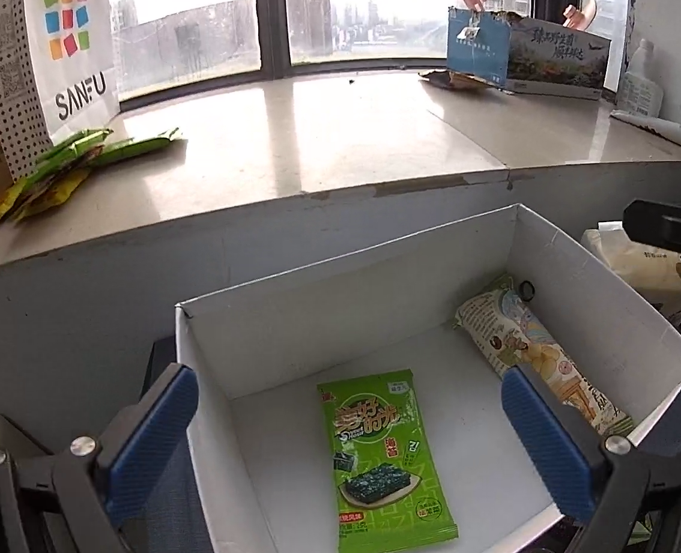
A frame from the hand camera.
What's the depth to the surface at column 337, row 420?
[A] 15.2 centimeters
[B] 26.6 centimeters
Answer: B
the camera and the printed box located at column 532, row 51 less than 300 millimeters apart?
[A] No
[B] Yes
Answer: A
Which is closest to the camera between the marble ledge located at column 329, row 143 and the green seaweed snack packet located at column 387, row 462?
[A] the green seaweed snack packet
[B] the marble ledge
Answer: A
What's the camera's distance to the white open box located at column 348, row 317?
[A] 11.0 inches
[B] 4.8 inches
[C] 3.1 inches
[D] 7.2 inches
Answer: A
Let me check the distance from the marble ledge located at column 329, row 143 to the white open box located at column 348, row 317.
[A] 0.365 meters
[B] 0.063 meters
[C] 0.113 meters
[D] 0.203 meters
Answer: D
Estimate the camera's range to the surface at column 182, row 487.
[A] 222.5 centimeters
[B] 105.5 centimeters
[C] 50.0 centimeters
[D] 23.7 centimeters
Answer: D
